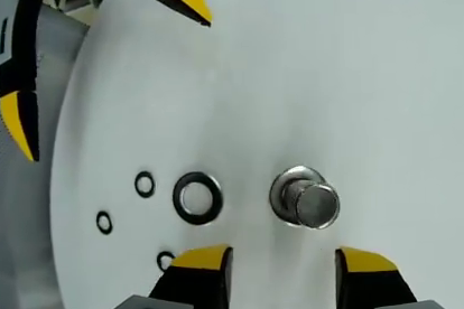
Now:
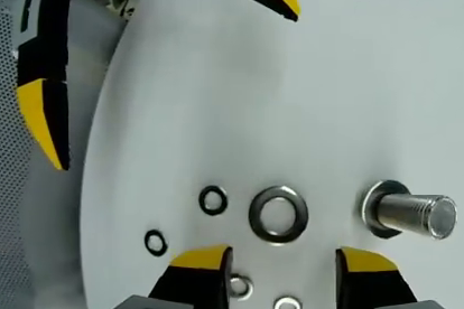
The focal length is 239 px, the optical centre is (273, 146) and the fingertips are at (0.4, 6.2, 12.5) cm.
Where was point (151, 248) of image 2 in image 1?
[101, 227]
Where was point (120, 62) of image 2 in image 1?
[83, 62]
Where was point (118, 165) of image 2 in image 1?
[80, 157]
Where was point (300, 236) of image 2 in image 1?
[217, 219]
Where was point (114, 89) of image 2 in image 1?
[78, 86]
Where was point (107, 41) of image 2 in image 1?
[72, 45]
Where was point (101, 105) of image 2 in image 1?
[67, 102]
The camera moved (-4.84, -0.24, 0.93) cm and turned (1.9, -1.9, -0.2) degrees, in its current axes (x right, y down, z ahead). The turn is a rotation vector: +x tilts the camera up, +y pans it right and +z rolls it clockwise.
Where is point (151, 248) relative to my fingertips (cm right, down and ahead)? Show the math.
Same point in image 1: (101, 227)
Lens distortion: too large to triangulate
Depth by eye ≈ 14.1 cm
Right of the camera ≈ -8.6 cm
Down from the camera ≈ 7.2 cm
From the fingertips = (right, down, depth) - fingertips = (-8.6, 7.2, 14.1) - (0.4, 6.2, 12.5) = (-9.0, 1.0, 1.6) cm
Between the fingers? no
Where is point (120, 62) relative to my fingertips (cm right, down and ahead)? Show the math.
Same point in image 1: (83, 62)
Lens distortion: too large to triangulate
Depth by eye ≈ 16.7 cm
Right of the camera ≈ -13.3 cm
Down from the camera ≈ -7.4 cm
From the fingertips = (right, down, depth) - fingertips = (-13.3, -7.4, 16.7) - (0.4, 6.2, 12.5) = (-13.7, -13.6, 4.2) cm
Between the fingers? no
